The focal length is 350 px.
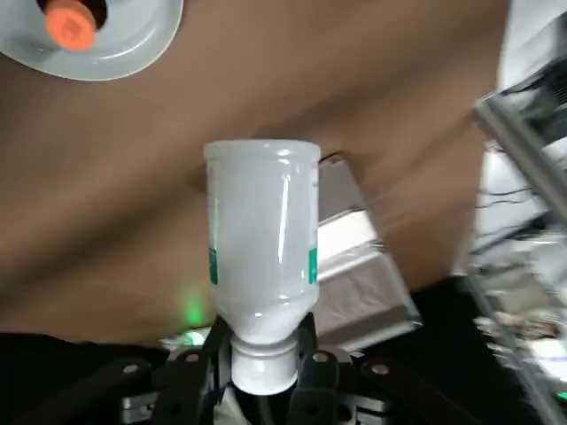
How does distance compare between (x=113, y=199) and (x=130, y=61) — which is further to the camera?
(x=113, y=199)

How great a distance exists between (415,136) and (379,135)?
0.258 ft

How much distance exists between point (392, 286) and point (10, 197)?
0.632 meters

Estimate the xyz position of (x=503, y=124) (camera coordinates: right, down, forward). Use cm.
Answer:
(34.4, -14.7, 53.6)

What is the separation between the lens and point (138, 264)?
2.358 ft

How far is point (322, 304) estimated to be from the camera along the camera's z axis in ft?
2.247

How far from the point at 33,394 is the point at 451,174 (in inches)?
44.48

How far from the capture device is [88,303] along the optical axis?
0.813 m

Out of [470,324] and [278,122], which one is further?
[470,324]

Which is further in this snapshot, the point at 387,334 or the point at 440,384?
the point at 440,384

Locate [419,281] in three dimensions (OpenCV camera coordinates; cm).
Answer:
(58.6, 27.8, 149.3)

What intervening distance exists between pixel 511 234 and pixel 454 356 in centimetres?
55.8

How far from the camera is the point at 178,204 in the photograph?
0.588 metres

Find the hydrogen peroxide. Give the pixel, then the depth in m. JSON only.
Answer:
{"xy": [263, 258], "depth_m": 0.120}

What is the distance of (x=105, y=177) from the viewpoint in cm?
48.9

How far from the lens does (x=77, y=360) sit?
0.983m

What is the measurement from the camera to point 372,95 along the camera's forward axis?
496 mm

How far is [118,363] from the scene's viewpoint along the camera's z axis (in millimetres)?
103
